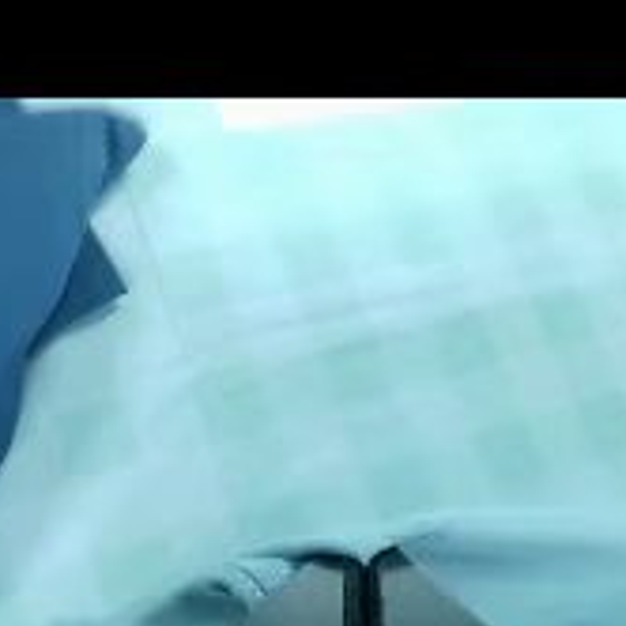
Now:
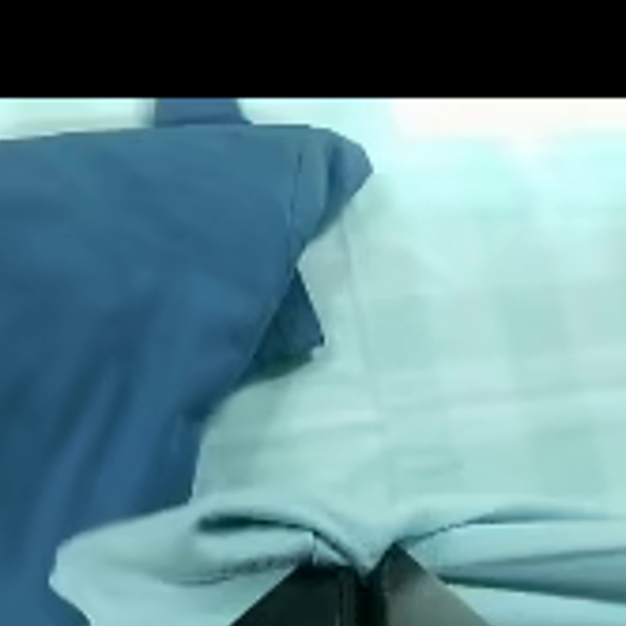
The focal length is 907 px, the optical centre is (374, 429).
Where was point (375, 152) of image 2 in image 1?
[153, 120]
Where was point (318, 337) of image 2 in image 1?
[120, 288]
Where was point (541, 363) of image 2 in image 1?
[324, 293]
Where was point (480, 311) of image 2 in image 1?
[265, 252]
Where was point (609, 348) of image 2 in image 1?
[382, 275]
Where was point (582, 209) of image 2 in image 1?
[348, 156]
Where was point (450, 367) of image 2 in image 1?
[243, 304]
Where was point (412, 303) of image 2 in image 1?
[203, 251]
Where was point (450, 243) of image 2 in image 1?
[232, 195]
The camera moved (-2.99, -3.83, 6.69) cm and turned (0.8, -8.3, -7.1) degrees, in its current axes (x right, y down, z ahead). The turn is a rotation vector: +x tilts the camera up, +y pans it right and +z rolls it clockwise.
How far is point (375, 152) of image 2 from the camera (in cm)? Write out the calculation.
Match in image 1: (153, 120)
Lens distortion: small
Without the rotation = (153, 120) rotated by (-0.8, 8.3, 7.1) degrees = (326, 124)
Parallax in x = 326 - 375 = -49 px
Pixels from centre = 326 - 374 = -48 px
Depth = (focal length * move right - pixels from centre * move ahead) / parallax = (907 * (-2.99) - (-48) * 6.69) / (-49) = (-2711.93 - (-321.12)) / (-49) = -2390.81 / (-49) = 48.8 cm
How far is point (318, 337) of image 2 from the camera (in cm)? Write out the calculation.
Match in image 1: (120, 288)
Lens distortion: small
Without the rotation = (120, 288) rotated by (-0.8, 8.3, 7.1) degrees = (275, 283)
Parallax in y = 283 - 337 = -54 px
Pixels from centre = 283 - 429 = -146 px
Depth = (focal length * move down - pixels from centre * move ahead) / parallax = (907 * (-3.83) - (-146) * 6.69) / (-54) = (-3473.81 - (-976.74)) / (-54) = -2497.07 / (-54) = 46.2 cm
